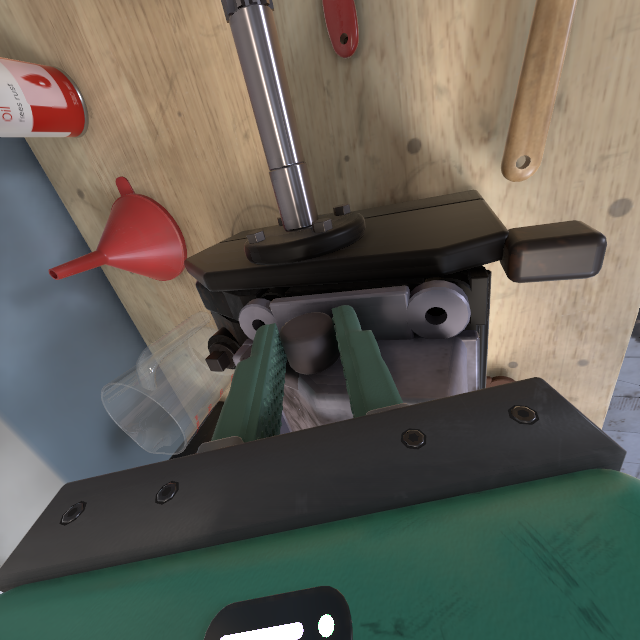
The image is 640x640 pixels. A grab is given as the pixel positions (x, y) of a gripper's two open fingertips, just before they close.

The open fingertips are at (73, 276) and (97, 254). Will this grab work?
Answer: Yes

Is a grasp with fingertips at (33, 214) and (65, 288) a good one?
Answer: No

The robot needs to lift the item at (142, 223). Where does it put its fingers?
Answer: [[75, 226], [100, 299]]

